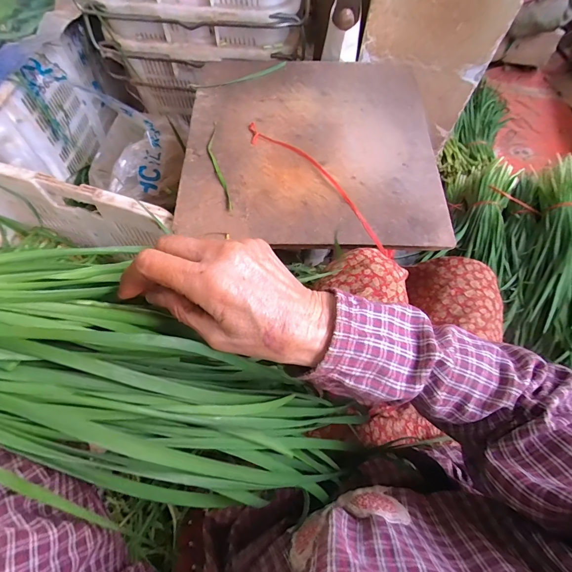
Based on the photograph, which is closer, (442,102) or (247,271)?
(247,271)

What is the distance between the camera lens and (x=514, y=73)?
46.36 inches

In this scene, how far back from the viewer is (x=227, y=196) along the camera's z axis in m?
0.516

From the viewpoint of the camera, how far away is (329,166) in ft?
1.821

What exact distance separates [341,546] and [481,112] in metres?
1.275

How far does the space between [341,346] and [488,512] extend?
0.200 meters

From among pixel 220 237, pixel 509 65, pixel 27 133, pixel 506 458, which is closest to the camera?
pixel 506 458

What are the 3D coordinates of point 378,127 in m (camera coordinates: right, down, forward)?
(0.163, -0.280, 0.580)

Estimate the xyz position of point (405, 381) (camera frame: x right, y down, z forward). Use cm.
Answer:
(8.6, 6.9, 23.5)

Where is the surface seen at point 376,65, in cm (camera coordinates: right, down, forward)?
(18.1, -44.4, 66.0)

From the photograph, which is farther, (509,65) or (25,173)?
(509,65)

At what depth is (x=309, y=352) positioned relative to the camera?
21.4 centimetres

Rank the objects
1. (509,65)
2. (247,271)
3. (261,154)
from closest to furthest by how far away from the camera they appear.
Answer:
(247,271) → (261,154) → (509,65)

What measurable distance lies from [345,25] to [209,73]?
26.9 cm

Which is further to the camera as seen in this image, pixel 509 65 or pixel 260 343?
pixel 509 65

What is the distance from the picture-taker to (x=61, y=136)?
33.39 inches

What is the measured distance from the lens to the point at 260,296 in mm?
202

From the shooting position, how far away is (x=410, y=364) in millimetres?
238

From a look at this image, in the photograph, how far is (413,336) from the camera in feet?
0.810

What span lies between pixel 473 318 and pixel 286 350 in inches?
14.59

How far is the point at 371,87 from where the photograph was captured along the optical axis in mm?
637

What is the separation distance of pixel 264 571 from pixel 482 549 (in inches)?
6.88

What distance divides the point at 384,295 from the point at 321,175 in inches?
9.21
